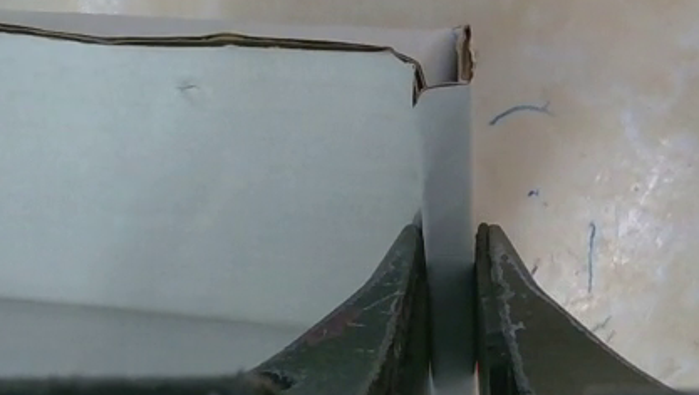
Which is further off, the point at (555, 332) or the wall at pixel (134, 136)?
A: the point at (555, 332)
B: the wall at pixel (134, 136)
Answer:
B
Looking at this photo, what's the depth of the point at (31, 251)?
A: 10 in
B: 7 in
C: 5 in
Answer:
B
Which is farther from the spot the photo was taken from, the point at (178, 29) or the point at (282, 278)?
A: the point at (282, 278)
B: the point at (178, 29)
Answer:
A
